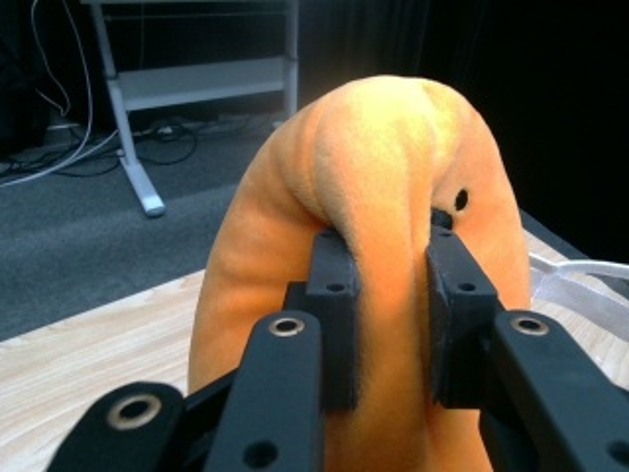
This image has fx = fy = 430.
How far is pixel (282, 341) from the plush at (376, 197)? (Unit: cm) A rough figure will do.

4

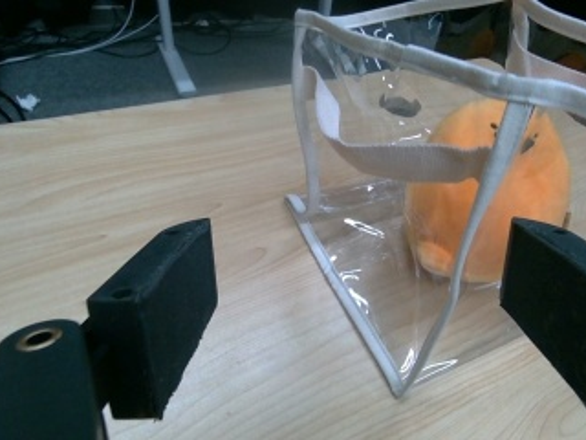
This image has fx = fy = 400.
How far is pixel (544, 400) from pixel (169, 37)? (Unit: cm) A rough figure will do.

178

